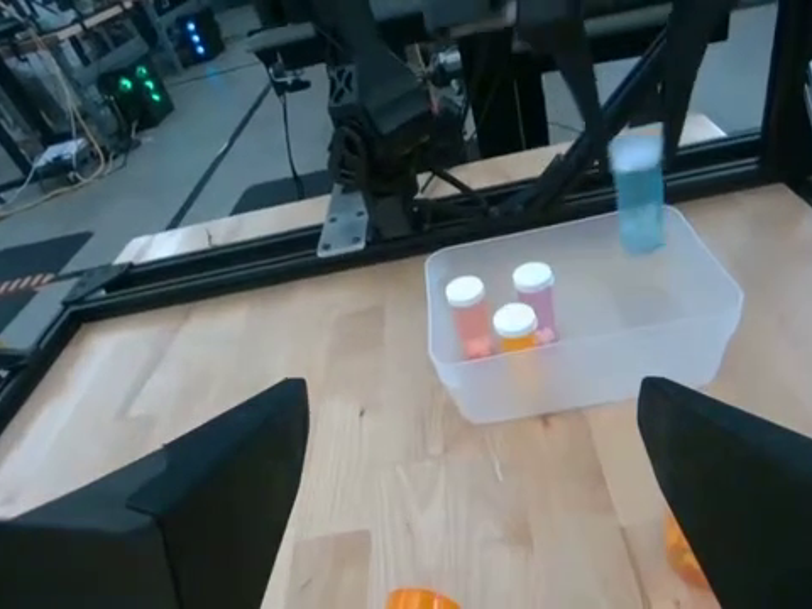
- Camera distance of the big white cap at pixel column 533, row 278? Report lengths in centimetres.
- 36.8 cm
- Camera distance of the orange medicine bottle at pixel column 515, row 318? Report lengths in centimetres.
- 34.1 cm
- am i left of the big white cap at pixel column 533, row 278
Reply YES or NO.
- YES
- Left/right offset of the orange medicine bottle at pixel column 515, row 318 with respect to the end effector? Report lengths in centimetres.
- right by 4.4 cm
